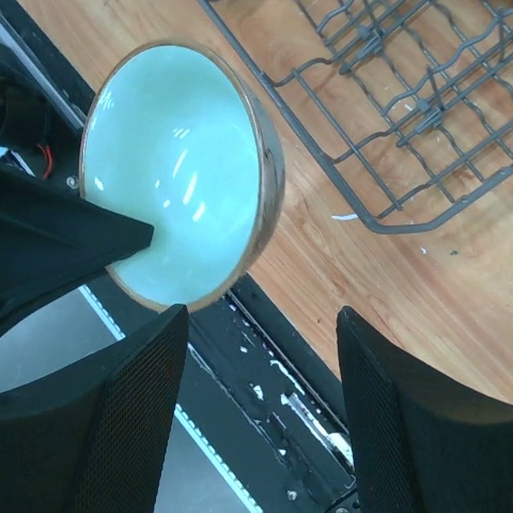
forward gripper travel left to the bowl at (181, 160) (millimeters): 110
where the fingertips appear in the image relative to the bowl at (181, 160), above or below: below
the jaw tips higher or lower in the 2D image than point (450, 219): lower
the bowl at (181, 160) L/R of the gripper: left
